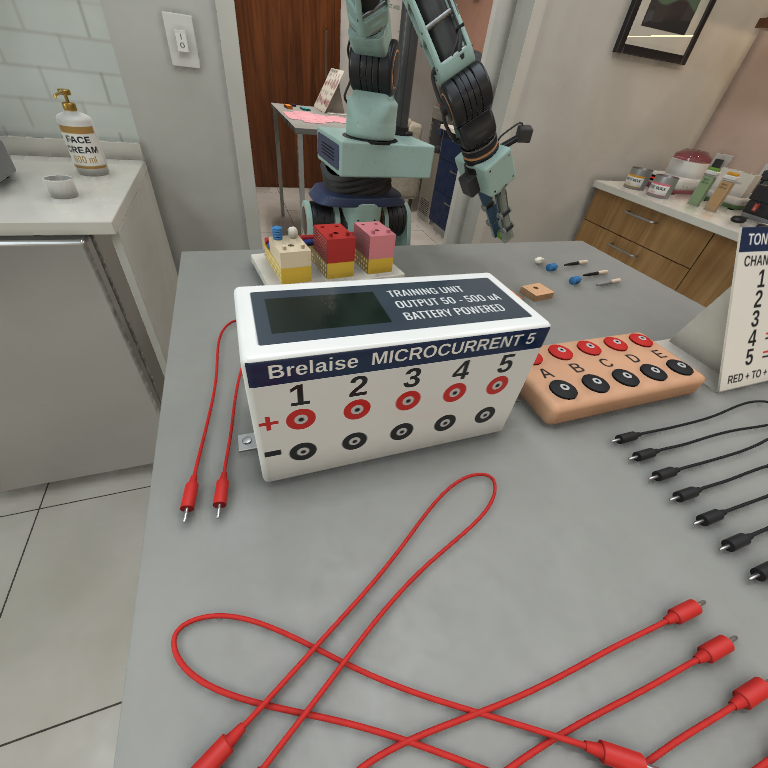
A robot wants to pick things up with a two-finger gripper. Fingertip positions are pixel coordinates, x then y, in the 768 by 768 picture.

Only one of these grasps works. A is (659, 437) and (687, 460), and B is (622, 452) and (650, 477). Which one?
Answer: A

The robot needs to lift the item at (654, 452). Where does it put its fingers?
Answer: [[655, 443], [674, 458]]

